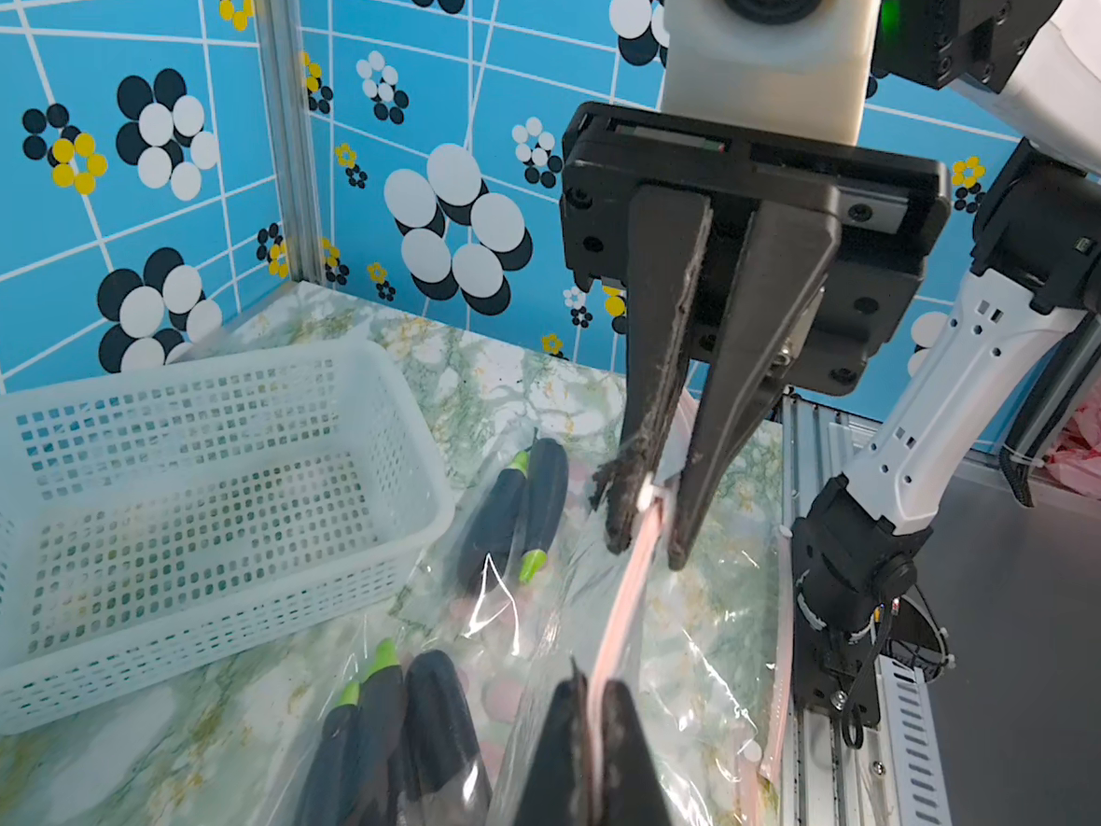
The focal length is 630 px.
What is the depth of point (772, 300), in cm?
14.6
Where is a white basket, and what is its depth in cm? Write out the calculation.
Position in the image: (123, 526)
Endpoints: (69, 384), (175, 674)
Size in the image = √((175 − 69)² + (674 − 384)²) = 309 px
True size ≈ 25.5 cm
Depth = focal length × true size ÷ size in the image = 630 × 25.5 ÷ 309 = 52.0 cm
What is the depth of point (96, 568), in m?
0.530
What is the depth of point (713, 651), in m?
0.562
